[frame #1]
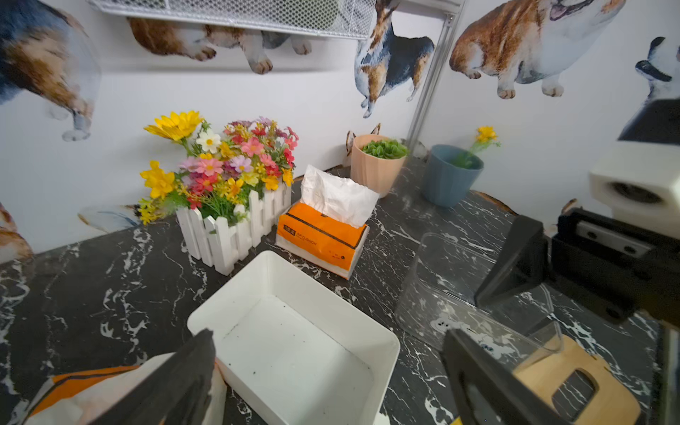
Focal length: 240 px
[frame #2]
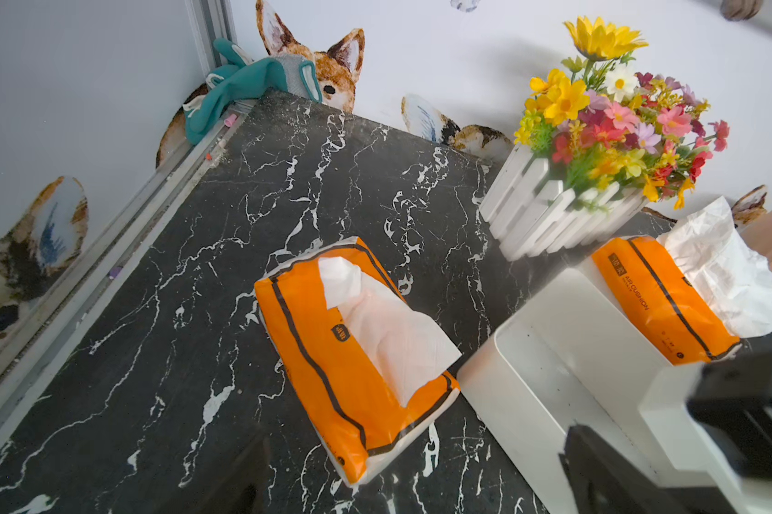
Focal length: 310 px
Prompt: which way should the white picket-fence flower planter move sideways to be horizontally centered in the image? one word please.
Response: left

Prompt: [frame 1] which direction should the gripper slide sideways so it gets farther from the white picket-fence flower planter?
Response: right

